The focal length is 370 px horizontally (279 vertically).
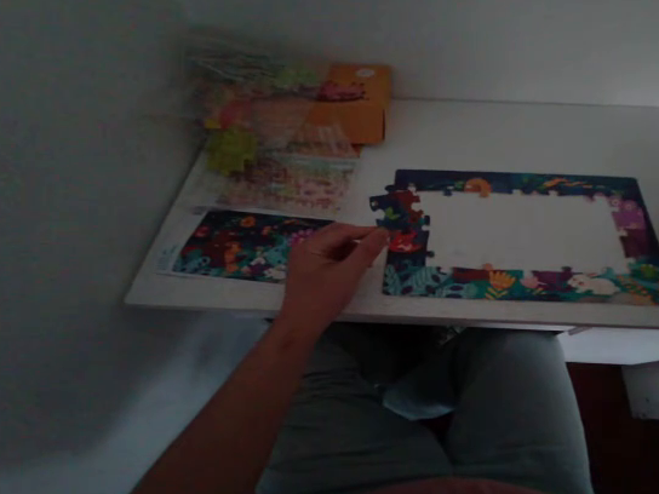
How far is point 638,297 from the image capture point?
33.1 cm

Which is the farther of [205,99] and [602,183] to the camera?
[205,99]

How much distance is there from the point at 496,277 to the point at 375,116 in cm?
31.8

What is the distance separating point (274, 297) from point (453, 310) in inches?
7.46

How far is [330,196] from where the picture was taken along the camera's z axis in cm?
47.1

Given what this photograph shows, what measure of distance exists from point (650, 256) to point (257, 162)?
49.4cm

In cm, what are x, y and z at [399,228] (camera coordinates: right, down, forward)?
(6.5, -2.3, 34.2)

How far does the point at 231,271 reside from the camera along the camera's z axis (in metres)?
0.43

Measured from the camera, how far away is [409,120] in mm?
571

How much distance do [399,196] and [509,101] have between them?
358 millimetres

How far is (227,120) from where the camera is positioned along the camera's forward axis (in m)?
0.52

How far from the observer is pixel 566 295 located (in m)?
0.35

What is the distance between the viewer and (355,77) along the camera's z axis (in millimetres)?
514

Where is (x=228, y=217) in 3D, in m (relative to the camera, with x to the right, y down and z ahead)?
(-0.114, -0.045, 0.481)

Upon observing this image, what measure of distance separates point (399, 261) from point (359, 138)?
9.33 inches

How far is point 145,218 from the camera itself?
467mm

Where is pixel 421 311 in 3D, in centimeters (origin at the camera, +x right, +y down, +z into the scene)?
(9.4, 8.6, 36.5)

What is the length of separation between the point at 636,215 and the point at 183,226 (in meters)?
0.53

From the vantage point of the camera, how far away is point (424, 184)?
0.47 m
